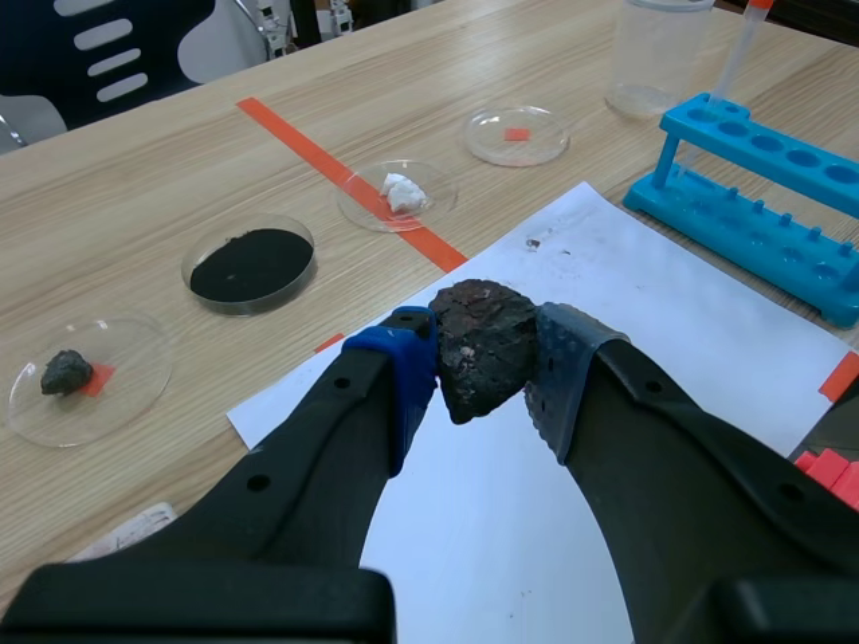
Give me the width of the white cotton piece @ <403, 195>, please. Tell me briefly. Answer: Just about 2.5 cm.
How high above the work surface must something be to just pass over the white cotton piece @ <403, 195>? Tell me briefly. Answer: It reaches 1.6 cm.
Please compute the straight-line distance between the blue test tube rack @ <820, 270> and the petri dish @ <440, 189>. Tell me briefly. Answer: About 25.9 cm apart.
